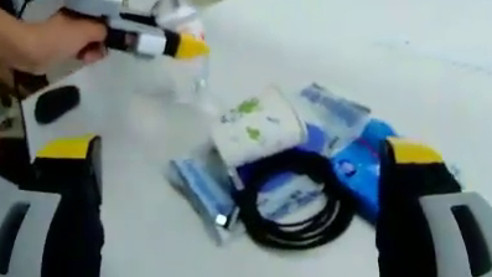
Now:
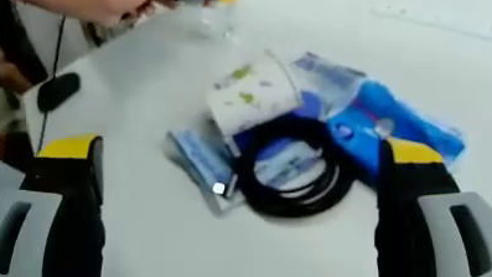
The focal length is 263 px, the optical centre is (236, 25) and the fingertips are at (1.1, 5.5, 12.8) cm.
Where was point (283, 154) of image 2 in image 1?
[285, 188]
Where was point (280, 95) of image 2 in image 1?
[286, 130]
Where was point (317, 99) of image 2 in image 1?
[322, 133]
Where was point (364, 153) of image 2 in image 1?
[366, 190]
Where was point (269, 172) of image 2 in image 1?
[271, 205]
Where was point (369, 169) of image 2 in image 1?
[370, 205]
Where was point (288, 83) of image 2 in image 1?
[294, 118]
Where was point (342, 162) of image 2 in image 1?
[343, 197]
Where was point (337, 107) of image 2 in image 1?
[341, 143]
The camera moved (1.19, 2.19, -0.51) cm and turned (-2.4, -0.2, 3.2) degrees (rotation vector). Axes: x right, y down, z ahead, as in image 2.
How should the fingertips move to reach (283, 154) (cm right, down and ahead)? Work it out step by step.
Match in image 1: (285, 188)
Lens distortion: too large to triangulate
Depth by eye ≈ 23.1 cm
Right of the camera ≈ 4.5 cm
Down from the camera ≈ 12.5 cm
Offset = (right, down, depth) - fingertips = (4.5, 12.5, 23.1) - (1.1, 5.5, 12.8) = (3.4, 7.0, 10.3) cm
Is that point where the fingertips would close? no
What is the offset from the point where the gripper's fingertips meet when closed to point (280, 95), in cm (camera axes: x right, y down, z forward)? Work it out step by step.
Match in image 1: (286, 130)
Lens distortion: too large to triangulate
Depth by eye ≈ 23.6 cm
Right of the camera ≈ 4.1 cm
Down from the camera ≈ 6.4 cm
Offset = (right, down, depth) - fingertips = (4.1, 6.4, 23.6) - (1.1, 5.5, 12.8) = (3.0, 0.9, 10.8) cm
Is that point where the fingertips would close? no
